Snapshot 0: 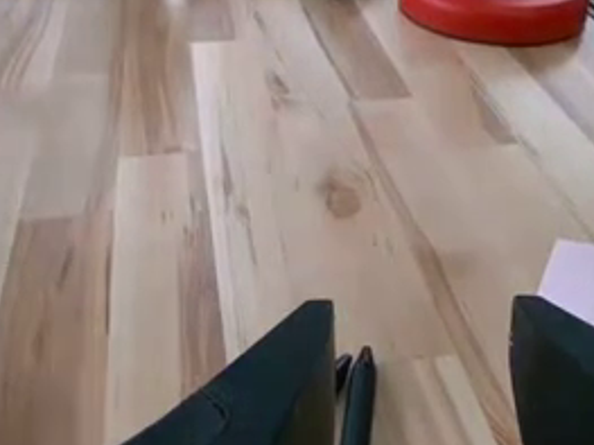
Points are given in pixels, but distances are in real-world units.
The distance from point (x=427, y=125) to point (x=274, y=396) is 38 centimeters.
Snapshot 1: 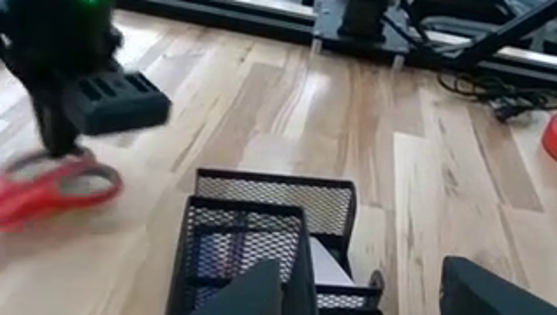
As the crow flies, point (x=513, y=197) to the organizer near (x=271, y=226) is 31 centimeters.
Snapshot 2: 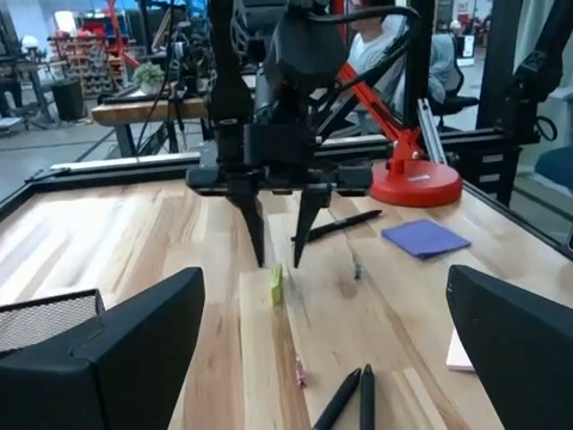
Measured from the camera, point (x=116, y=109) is 164 centimeters away.
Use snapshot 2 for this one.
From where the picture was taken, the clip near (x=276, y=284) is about 39 centimeters away.
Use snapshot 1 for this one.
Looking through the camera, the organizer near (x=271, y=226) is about 27 centimeters away.
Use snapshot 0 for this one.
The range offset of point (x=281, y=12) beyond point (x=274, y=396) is 50 centimeters.
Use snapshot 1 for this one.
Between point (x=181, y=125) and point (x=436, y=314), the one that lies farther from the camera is point (x=181, y=125).
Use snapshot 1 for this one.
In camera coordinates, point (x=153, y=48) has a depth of 68 centimeters.
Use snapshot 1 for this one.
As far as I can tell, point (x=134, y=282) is 35 centimeters from the camera.
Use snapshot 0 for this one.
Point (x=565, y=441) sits 8 centimeters from the camera.
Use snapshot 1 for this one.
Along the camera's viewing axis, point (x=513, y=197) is 49 centimeters out.
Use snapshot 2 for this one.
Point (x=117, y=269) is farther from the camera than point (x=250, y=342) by 13 centimeters.
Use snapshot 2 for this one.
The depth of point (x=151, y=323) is 8 centimeters.
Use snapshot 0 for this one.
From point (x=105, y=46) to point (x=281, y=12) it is 14 centimeters.
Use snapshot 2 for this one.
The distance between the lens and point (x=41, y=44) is 455 centimeters.
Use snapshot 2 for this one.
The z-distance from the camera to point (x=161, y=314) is 8 centimeters.
